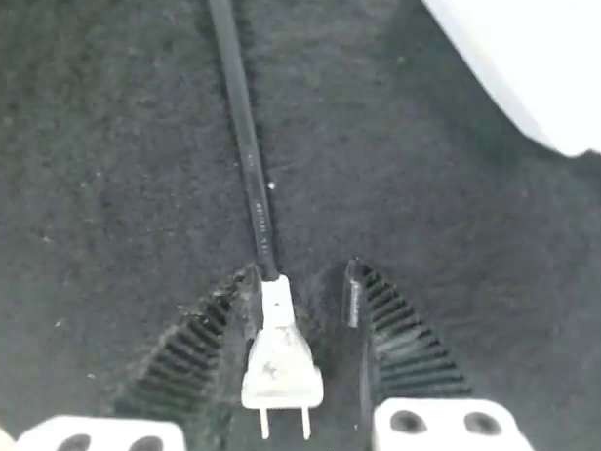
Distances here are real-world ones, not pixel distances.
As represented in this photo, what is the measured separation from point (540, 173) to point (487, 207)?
0.052 ft

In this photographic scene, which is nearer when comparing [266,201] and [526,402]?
[266,201]

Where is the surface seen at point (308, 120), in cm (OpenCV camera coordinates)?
(0.2, -2.6, 10.8)

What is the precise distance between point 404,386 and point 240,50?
7.9 centimetres

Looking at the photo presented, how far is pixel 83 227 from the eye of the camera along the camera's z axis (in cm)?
11.5

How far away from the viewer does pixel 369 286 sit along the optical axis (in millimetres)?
112

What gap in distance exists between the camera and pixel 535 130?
4.08 inches

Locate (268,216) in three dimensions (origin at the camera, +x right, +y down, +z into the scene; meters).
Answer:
(-0.008, -0.002, 0.117)

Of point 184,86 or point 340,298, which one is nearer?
point 184,86

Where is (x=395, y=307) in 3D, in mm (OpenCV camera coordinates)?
(23, 19, 106)

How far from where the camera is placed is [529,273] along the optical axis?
130 mm

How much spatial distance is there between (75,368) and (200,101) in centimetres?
9.0

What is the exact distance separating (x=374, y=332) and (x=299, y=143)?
48 millimetres

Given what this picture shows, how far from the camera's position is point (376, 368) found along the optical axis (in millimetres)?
90

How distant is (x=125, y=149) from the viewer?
0.11 m

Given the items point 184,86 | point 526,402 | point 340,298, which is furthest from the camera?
point 526,402

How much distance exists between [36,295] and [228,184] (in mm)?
63

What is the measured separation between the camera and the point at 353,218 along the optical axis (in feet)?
0.39

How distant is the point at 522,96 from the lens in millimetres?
96

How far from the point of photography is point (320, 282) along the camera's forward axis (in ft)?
0.42

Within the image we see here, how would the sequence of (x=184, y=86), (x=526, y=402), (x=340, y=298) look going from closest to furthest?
(x=184, y=86)
(x=340, y=298)
(x=526, y=402)

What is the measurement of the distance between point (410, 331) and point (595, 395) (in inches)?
3.95

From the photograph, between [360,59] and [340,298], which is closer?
[360,59]
